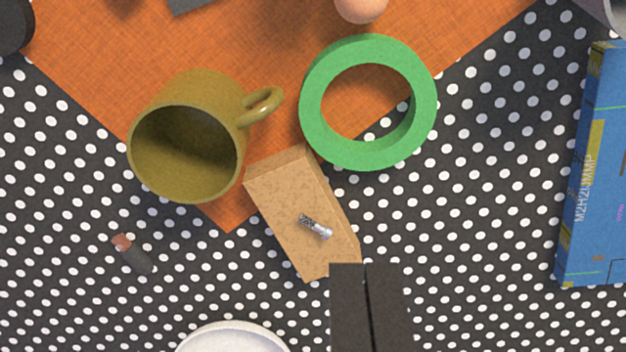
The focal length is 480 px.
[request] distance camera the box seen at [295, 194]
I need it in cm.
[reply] 41.0 cm
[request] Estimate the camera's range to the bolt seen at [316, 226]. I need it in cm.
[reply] 41.4 cm
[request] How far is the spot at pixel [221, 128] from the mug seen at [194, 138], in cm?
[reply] 2.6 cm
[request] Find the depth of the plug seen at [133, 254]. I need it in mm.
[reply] 468 mm
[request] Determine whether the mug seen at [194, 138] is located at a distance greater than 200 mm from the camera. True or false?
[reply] true
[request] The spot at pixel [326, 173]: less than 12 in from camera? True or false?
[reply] false
